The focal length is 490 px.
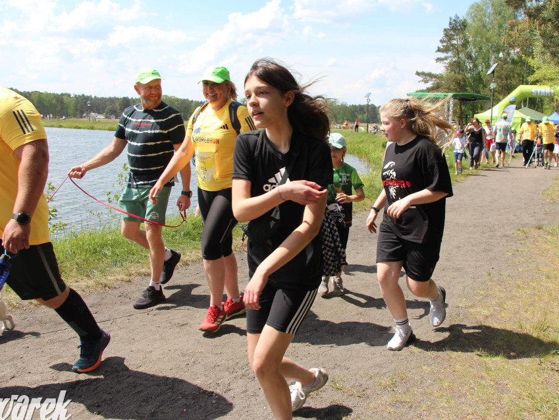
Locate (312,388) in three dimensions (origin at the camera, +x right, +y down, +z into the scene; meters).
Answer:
(0.20, 1.09, 2.94)

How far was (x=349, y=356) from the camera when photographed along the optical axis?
3.77 m

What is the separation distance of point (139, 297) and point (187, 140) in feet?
6.03

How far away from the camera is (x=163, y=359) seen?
3.77 m

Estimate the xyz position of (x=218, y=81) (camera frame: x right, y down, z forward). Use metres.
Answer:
(-0.51, -1.08, 4.12)

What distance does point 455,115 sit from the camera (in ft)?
124

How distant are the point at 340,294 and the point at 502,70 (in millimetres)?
61616

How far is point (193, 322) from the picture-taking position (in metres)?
4.49

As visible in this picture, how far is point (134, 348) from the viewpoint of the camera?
396cm

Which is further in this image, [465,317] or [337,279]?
[337,279]

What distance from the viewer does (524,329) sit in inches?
163

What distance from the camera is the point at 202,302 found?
502 centimetres

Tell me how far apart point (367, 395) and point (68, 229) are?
722 cm

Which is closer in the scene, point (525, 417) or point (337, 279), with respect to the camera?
point (525, 417)

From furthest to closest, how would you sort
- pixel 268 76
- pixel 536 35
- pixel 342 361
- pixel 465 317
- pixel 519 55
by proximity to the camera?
pixel 519 55 → pixel 536 35 → pixel 465 317 → pixel 342 361 → pixel 268 76

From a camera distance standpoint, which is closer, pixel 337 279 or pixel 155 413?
pixel 155 413

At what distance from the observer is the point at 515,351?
3740mm

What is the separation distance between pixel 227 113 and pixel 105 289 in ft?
8.24

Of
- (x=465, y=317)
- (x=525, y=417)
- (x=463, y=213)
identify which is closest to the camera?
(x=525, y=417)

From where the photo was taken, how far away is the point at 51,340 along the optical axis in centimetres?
412

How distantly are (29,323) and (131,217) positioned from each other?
1305mm

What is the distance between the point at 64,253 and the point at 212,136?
10.4 ft

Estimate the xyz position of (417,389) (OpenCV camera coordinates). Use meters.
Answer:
(0.93, 1.21, 3.23)
